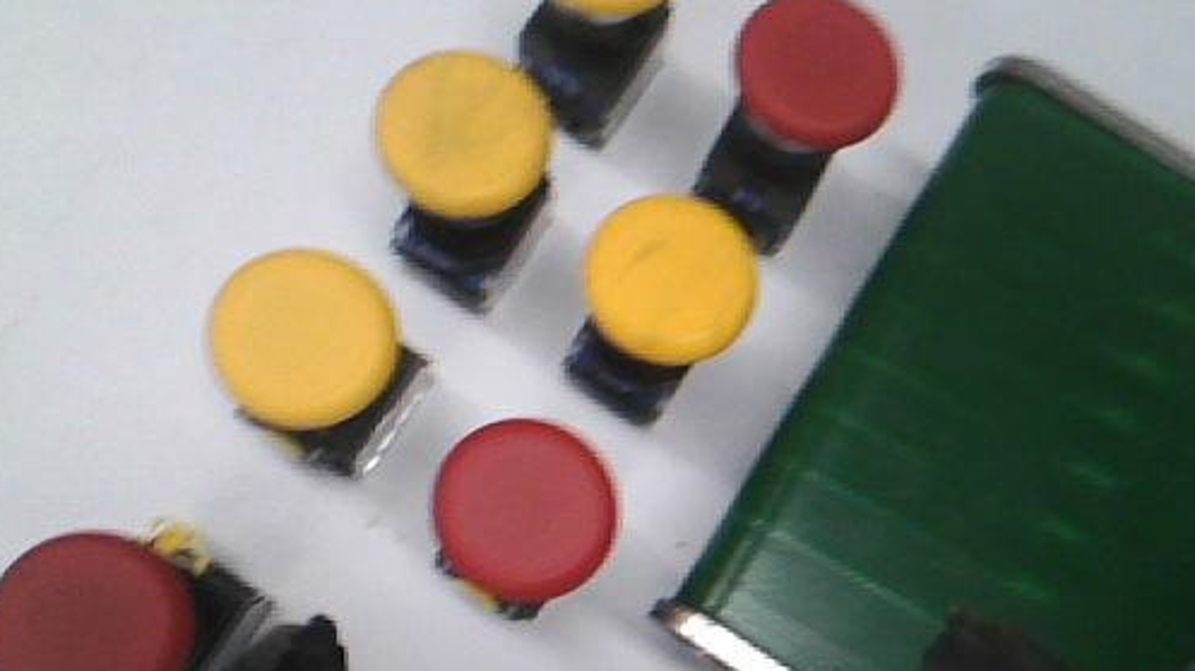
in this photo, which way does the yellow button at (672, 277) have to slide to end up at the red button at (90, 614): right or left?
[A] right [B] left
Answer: B
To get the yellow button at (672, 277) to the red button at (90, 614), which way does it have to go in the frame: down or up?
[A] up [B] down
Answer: B
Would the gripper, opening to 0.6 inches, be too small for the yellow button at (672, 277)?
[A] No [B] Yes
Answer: B
